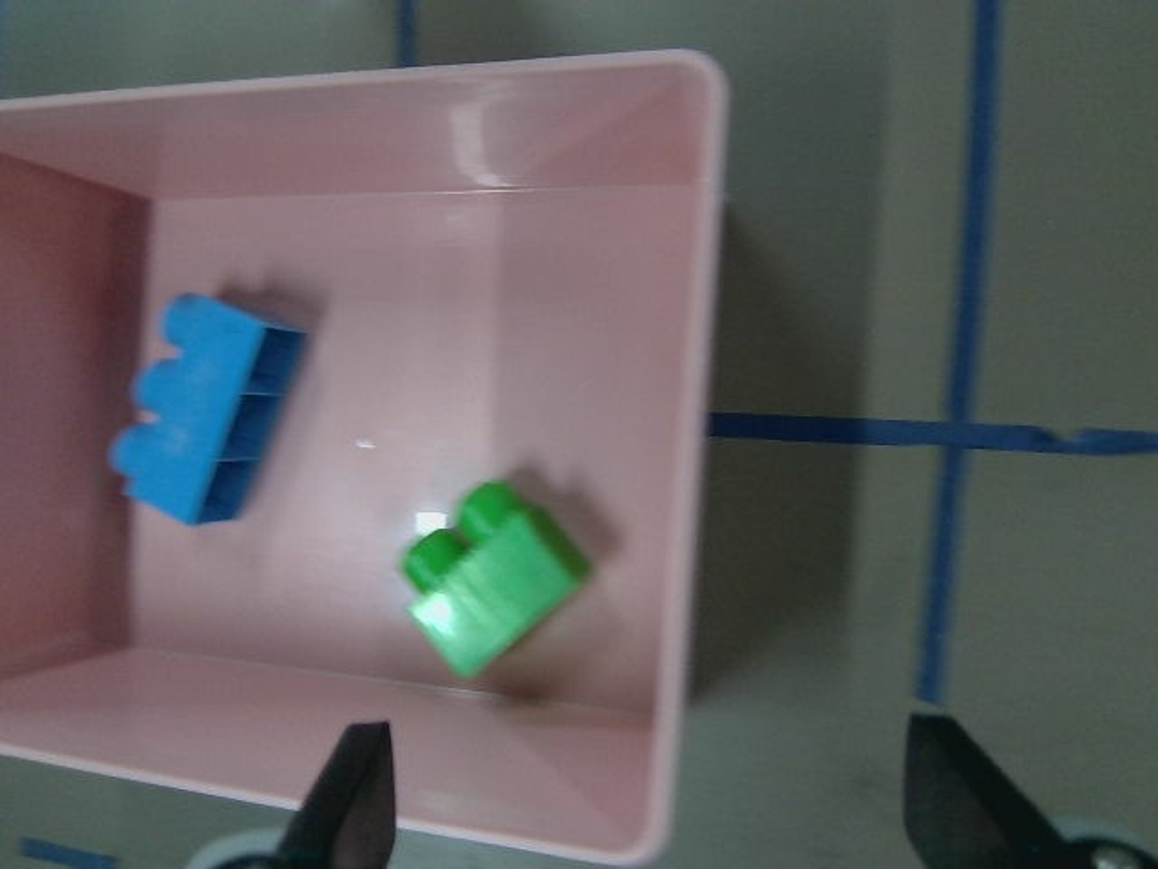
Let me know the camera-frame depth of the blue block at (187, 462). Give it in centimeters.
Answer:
The depth is 36.5 cm.
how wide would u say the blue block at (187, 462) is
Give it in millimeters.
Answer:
61 mm, roughly.
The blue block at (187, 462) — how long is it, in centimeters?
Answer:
Roughly 9.4 cm at its longest.
